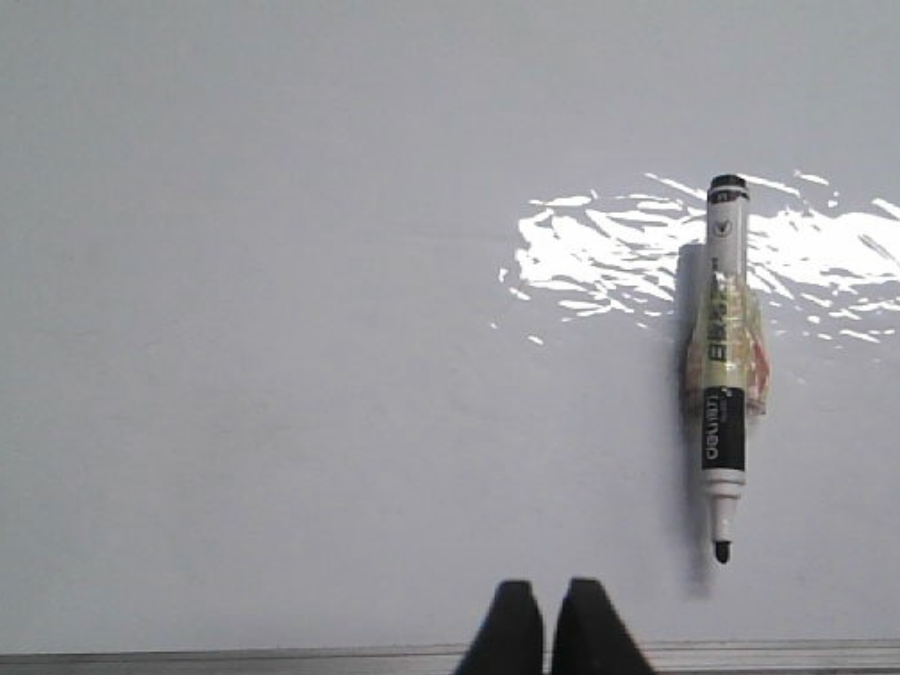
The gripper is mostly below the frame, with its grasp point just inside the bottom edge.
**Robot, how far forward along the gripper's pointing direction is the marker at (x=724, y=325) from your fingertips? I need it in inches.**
7.7 inches

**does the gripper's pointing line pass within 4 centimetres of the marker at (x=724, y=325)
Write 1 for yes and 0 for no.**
0

